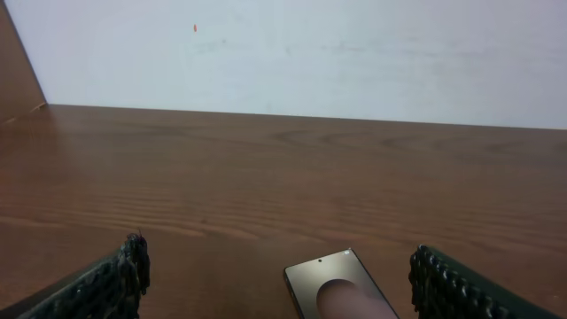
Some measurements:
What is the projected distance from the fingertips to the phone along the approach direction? 10.7 cm
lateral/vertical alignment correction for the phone right: 4.5 cm, then down: 14.7 cm
